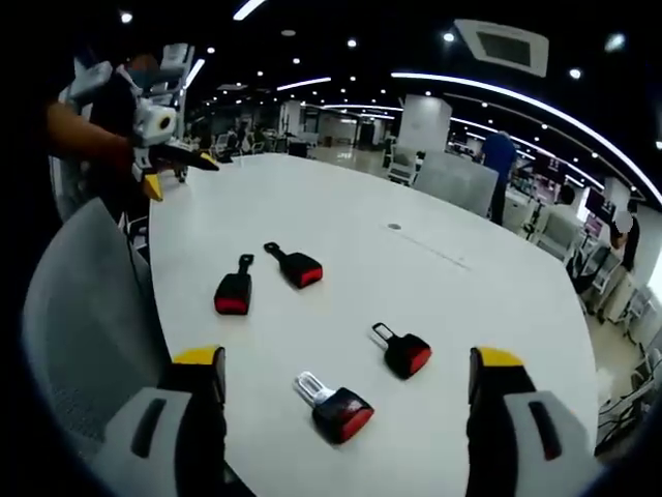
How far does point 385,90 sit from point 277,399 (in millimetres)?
6496

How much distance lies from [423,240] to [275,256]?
38.8 centimetres

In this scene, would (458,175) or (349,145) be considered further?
(349,145)

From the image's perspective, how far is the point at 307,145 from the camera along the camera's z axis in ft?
17.023

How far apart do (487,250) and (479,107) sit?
5.798 metres

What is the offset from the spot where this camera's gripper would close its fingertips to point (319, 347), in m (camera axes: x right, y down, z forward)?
(-0.029, 0.056, 0.135)

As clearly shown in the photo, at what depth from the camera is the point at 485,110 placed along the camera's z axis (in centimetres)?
375.2

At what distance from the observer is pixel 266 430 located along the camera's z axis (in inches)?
6.24

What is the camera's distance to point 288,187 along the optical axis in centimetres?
83.1

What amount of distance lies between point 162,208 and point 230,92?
669.8 centimetres

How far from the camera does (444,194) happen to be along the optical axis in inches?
41.62

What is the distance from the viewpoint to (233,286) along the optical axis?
0.292 metres

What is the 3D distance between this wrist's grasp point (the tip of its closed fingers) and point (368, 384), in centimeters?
13.6

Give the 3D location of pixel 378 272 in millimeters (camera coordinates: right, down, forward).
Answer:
(76, 35, 416)

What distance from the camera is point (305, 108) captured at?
5.550 meters

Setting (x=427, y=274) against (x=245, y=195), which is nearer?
(x=427, y=274)

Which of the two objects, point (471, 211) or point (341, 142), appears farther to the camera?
point (341, 142)

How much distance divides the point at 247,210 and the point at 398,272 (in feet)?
1.486

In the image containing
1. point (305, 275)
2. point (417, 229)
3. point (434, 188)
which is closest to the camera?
point (305, 275)

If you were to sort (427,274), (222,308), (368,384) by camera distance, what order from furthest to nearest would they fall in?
(427,274), (222,308), (368,384)

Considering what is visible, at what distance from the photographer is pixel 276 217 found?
0.571 meters

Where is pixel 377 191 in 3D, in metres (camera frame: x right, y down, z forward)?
(0.172, -0.283, 0.936)

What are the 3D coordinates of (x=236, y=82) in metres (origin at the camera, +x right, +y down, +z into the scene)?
(-2.842, -4.796, 4.174)

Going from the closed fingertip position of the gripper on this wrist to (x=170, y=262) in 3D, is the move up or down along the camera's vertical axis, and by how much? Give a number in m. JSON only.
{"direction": "up", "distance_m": 0.046}

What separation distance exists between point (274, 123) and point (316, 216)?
21.500 feet

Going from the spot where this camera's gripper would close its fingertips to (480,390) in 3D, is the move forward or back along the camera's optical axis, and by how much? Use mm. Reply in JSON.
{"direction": "back", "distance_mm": 59}

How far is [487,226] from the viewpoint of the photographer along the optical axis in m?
0.803
